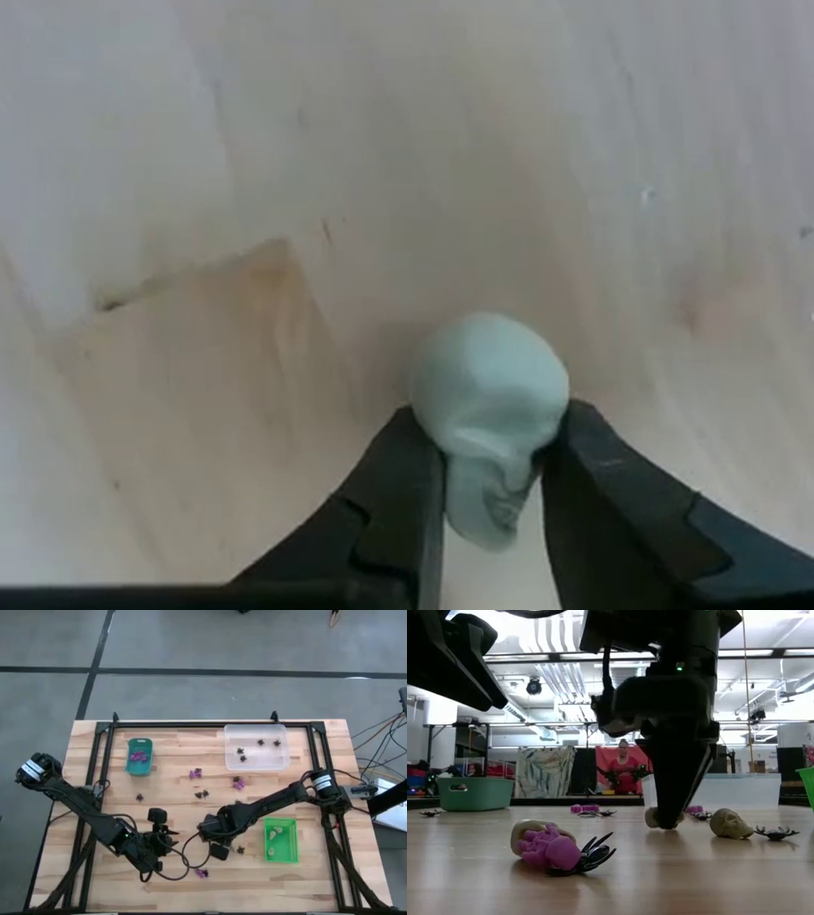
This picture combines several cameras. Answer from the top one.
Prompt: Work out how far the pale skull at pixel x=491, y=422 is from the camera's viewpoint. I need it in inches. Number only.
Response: 3.9

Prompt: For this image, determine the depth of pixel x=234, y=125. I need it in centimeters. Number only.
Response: 10.5

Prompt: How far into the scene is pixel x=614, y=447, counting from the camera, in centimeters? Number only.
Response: 8.7

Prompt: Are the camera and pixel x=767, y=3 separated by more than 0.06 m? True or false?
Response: true

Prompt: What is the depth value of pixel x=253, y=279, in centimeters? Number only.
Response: 11.0

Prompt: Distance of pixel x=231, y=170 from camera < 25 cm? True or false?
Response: true

